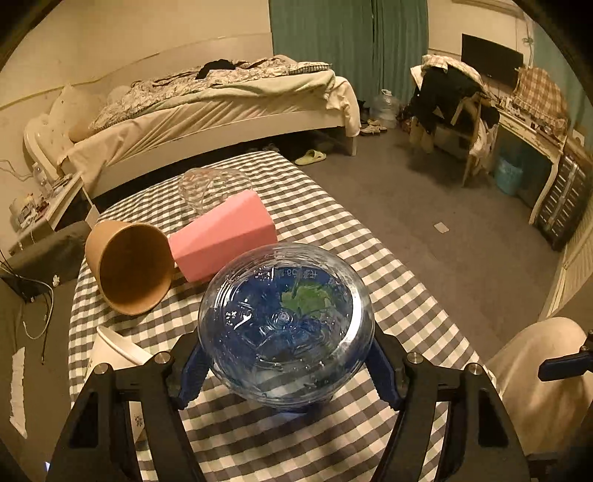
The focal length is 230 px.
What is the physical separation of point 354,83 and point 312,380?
355.3 cm

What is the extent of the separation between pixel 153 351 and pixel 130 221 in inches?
9.41

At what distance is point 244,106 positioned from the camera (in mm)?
1057

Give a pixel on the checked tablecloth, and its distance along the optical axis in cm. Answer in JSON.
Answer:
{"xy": [333, 230], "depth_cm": 25.9}

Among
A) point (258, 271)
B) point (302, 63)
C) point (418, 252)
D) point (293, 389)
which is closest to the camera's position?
point (293, 389)

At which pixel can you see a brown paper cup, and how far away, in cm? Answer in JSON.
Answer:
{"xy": [129, 267], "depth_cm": 21.2}

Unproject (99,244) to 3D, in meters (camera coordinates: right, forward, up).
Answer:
(-0.165, 0.150, 0.009)

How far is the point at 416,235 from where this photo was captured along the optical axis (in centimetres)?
95.8

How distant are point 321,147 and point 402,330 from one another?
64.97 inches

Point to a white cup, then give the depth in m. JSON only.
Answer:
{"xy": [111, 356], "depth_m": 0.100}

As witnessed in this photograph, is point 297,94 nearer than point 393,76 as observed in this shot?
Yes

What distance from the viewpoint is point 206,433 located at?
4.83 inches

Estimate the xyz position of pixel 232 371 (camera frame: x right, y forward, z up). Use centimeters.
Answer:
(-2.1, 7.7, -4.5)

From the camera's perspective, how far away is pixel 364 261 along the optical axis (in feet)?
0.744

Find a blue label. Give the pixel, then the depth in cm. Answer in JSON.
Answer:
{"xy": [285, 326], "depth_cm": 8.2}

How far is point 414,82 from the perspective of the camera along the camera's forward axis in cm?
101.9

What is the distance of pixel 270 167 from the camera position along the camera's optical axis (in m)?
0.379

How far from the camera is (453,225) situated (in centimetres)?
99.1

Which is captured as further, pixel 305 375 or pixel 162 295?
pixel 162 295

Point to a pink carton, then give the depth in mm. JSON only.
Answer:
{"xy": [222, 237], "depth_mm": 191}

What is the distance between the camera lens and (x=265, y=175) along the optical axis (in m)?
0.357

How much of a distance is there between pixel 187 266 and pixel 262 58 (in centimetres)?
217.1

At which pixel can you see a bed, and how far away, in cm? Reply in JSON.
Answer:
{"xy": [208, 108], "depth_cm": 98.9}
